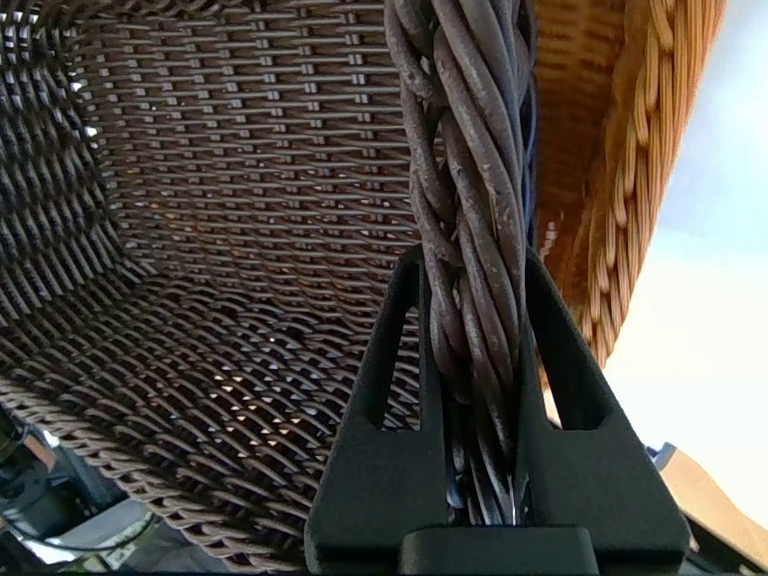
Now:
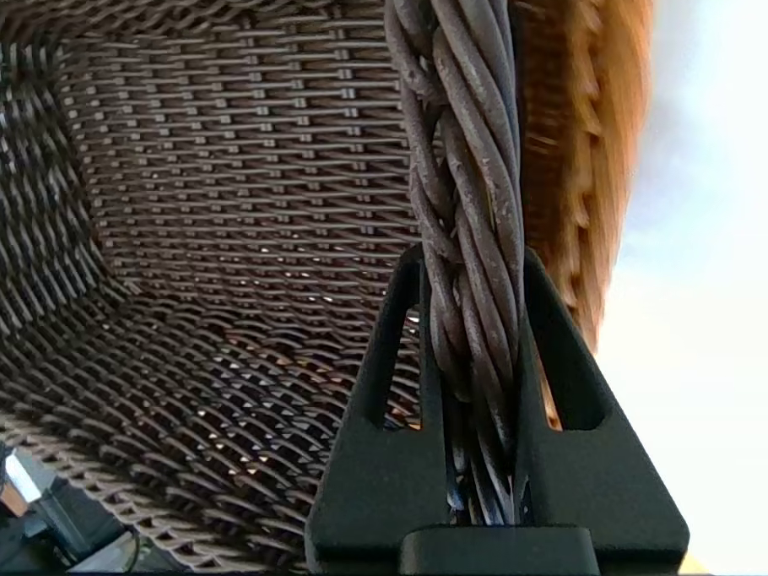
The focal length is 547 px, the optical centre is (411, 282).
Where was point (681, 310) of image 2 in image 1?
[724, 235]
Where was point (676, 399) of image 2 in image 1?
[713, 332]
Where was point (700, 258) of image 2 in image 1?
[748, 177]
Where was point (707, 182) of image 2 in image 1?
[760, 94]
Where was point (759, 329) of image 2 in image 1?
out of view
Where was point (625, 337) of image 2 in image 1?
[664, 267]
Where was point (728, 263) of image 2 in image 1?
out of view
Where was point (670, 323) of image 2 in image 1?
[712, 249]
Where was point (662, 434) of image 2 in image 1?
[696, 370]
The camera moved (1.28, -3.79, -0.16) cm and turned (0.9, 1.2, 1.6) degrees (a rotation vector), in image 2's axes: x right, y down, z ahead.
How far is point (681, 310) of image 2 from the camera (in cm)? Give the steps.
Same point in image 1: (724, 235)
Lens distortion: small
Corrected for the turn = (724, 235) rotated by (-0.9, -1.2, -1.6) degrees = (707, 236)
Shift in y = 236 − 310 = -74 px
Pixels from centre = 236 − 282 = -46 px
Depth = (focal length × move down − pixels from centre × move ahead) / shift = (547 × (-3.79) − (-46) × (-0.16)) / (-74) = (-2073.13 − 7.36) / (-74) = -2080.49 / (-74) = 28.1 cm
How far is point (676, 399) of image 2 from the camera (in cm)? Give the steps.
Same point in image 1: (713, 332)
Lens distortion: small
Corrected for the turn = (713, 332) rotated by (-0.9, -1.2, -1.6) degrees = (700, 332)
Shift in y = 332 − 399 = -67 px
Pixels from centre = 332 − 282 = 50 px
Depth = (focal length × move down − pixels from centre × move ahead) / shift = (547 × (-3.79) − 50 × (-0.16)) / (-67) = (-2073.13 − (-8)) / (-67) = -2065.13 / (-67) = 30.8 cm
